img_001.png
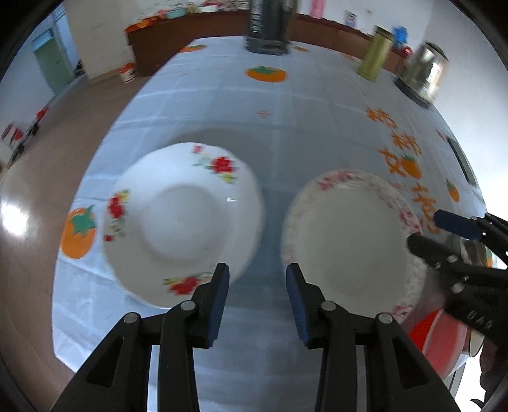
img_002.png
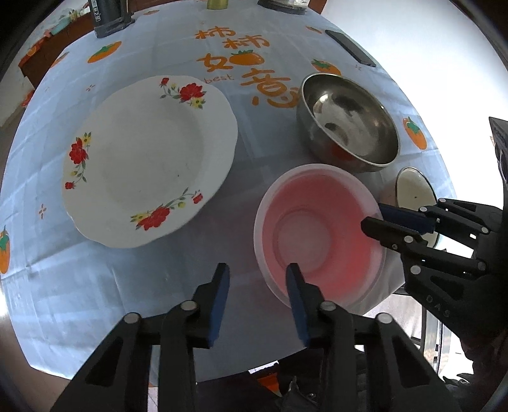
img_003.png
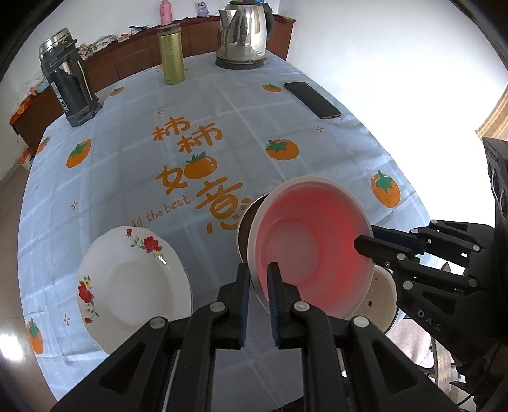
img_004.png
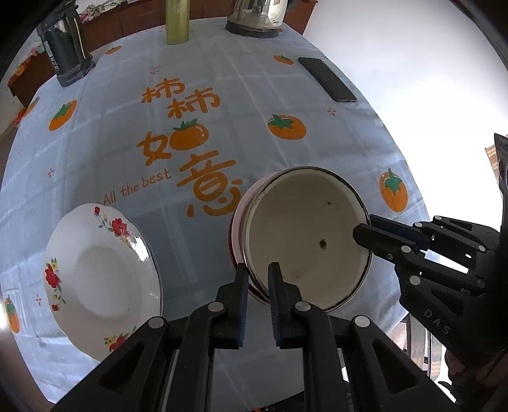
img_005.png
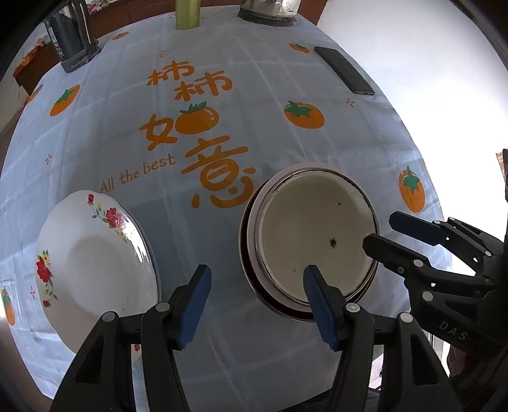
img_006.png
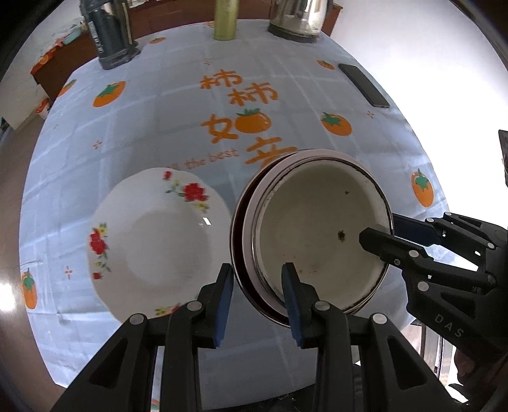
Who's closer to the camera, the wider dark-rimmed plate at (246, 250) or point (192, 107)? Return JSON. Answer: {"answer": "wider dark-rimmed plate at (246, 250)"}
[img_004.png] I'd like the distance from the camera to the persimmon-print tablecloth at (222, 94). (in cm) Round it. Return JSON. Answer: {"answer_cm": 27}
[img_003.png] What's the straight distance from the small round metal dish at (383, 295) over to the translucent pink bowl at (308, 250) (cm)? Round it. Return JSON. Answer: {"answer_cm": 16}
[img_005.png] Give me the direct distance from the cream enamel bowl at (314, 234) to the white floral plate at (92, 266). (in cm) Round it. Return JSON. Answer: {"answer_cm": 23}
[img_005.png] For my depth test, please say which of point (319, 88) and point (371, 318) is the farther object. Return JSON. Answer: {"answer": "point (319, 88)"}
